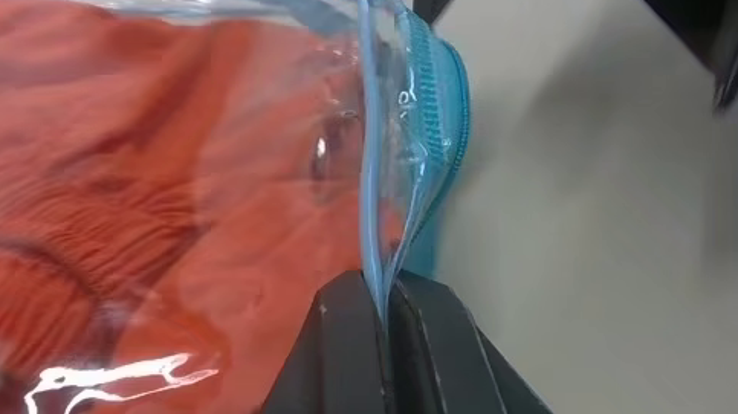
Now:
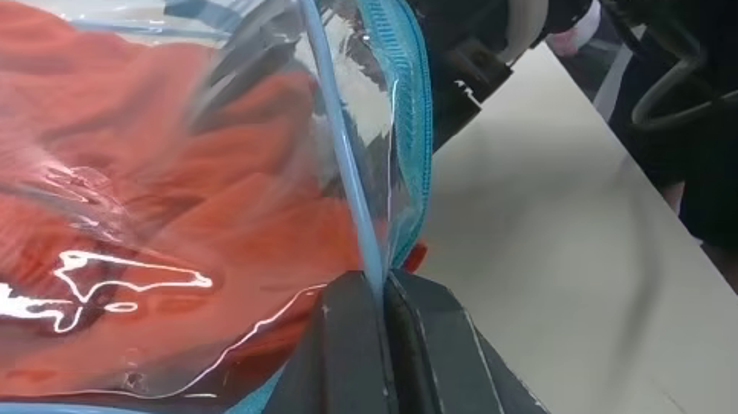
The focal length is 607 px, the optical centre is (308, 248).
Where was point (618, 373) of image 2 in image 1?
[661, 315]
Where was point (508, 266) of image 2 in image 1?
[521, 210]
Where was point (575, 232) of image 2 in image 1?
[597, 147]
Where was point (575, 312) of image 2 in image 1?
[605, 249]
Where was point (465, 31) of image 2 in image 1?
moved
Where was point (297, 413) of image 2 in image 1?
on the gripper
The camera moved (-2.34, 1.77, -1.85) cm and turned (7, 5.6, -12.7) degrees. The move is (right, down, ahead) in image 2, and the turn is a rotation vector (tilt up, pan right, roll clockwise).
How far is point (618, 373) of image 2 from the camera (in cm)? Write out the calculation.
In image 1: (661, 315)
Lens distortion: small
With the camera's turn undone = (661, 315) rotated by (-7, -5.6, 12.7) degrees = (564, 454)
Disparity in y = 454 - 373 = 81 px
Pixels from centre = 454 - 248 = 206 px
Depth = (focal length * move down - pixels from centre * move ahead) / disparity = (607 * 1.77 - 206 * (-1.85)) / 81 = (1074.39 - (-381.1)) / 81 = 1455.49 / 81 = 18.0 cm
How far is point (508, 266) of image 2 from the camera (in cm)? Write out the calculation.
In image 1: (521, 210)
Lens distortion: small
With the camera's turn undone = (521, 210) rotated by (-7, -5.6, 12.7) degrees = (452, 324)
Disparity in y = 324 - 266 = 58 px
Pixels from centre = 324 - 248 = 76 px
Depth = (focal length * move down - pixels from centre * move ahead) / disparity = (607 * 1.77 - 76 * (-1.85)) / 58 = (1074.39 - (-140.6)) / 58 = 1214.99 / 58 = 20.9 cm
